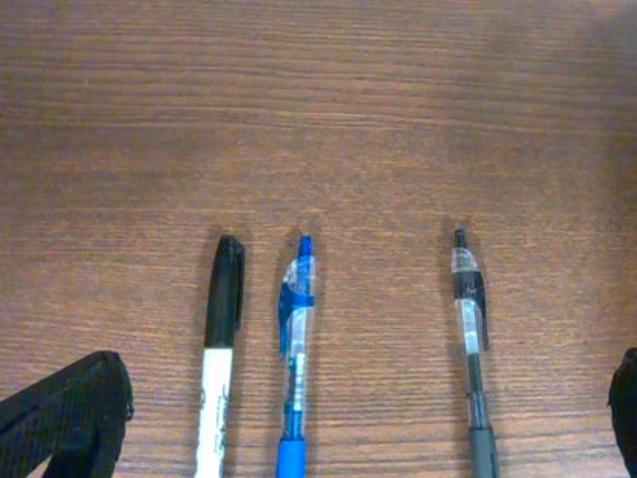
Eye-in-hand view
How much distance separates the camera from the black-capped white marker at <217, 355>? Round it.
approx. 22 centimeters
By how much, and which way, is the blue pen at <294, 362> off to the side of the gripper? Round it.
4 centimeters to the left
Measured only along the gripper's pointing direction, how far away from the fingertips is the blue pen at <294, 362>? Round it.
approx. 10 centimeters
What distance lies between the dark grey pen at <470, 339> and the tips of the gripper? Round it.
approx. 14 centimeters
